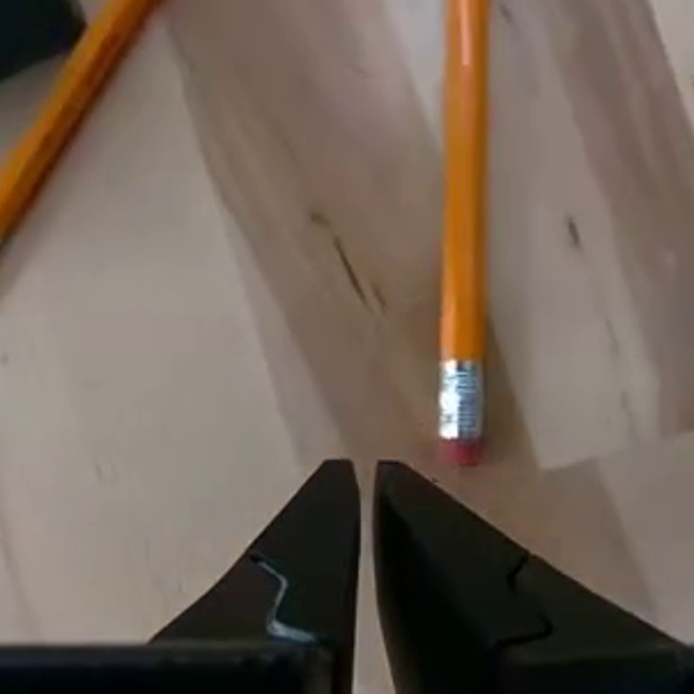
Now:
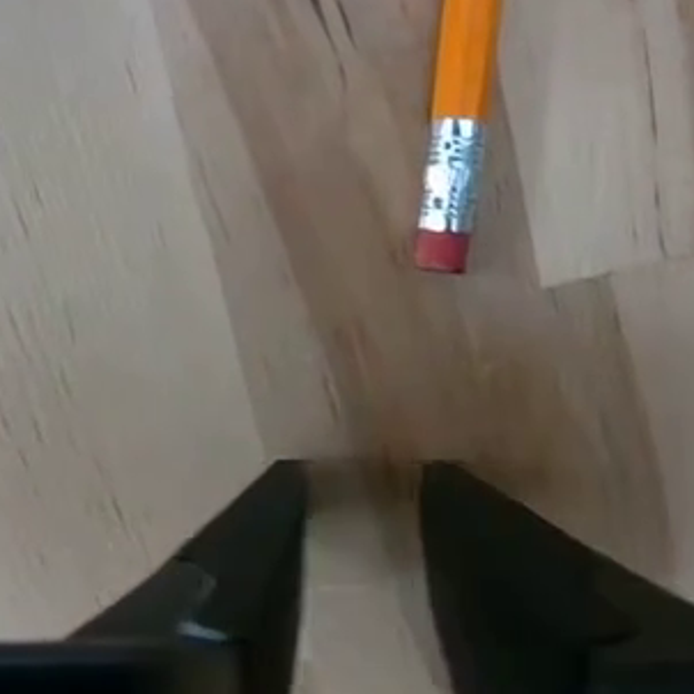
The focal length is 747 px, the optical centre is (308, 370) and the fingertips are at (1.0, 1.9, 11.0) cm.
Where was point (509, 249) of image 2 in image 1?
[513, 445]
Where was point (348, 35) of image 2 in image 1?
[380, 306]
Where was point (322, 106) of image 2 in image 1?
[366, 355]
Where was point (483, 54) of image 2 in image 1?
[473, 311]
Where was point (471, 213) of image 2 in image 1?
[478, 423]
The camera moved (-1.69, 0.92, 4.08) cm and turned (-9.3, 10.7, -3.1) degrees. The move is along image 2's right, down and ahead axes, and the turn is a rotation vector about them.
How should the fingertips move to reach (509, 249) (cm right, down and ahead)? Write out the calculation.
Match in image 1: (513, 445)
Lens distortion: small
With the camera's turn undone = (513, 445) rotated by (9.3, -10.7, 3.1) degrees = (367, 330)
Parallax in x = 367 - 509 = -142 px
Pixels from centre = 367 - 308 = 59 px
Depth = (focal length × move right - pixels from centre × move ahead) / parallax = (747 × (-1.69) - 59 × 4.08) / (-142) = (-1262.43 - 240.72) / (-142) = -1503.15 / (-142) = 10.6 cm
Right of the camera = (x - centre x) × depth / focal length = (509 - 308) × 10.6 / 747 = 2.9 cm
Down from the camera = (y - centre y) × depth / focal length = (249 - 370) × 10.6 / 747 = -1.7 cm
Offset = (right, down, depth) - fingertips = (2.9, -1.7, 10.6) - (1.0, 1.9, 11.0) = (1.9, -3.6, -0.4) cm
Between the fingers? no
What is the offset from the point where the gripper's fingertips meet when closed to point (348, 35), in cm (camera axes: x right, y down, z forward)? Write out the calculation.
Match in image 1: (380, 306)
Lens distortion: small
With the camera's turn undone = (380, 306) rotated by (9.3, -10.7, 3.1) degrees = (247, 181)
Parallax in y = 181 - 35 = 146 px
Pixels from centre = 181 - 370 = -189 px
Depth = (focal length × move down - pixels from centre × move ahead) / parallax = (747 × 0.92 - (-189) × 4.08) / 146 = (687.24 - (-771.12)) / 146 = 1458.36 / 146 = 10.0 cm
Right of the camera = (x - centre x) × depth / focal length = (348 - 308) × 10.0 / 747 = 0.5 cm
Down from the camera = (y - centre y) × depth / focal length = (35 - 370) × 10.0 / 747 = -4.5 cm
Offset = (right, down, depth) - fingertips = (0.5, -4.5, 10.0) - (1.0, 1.9, 11.0) = (-0.5, -6.4, -1.0) cm
Between the fingers? no
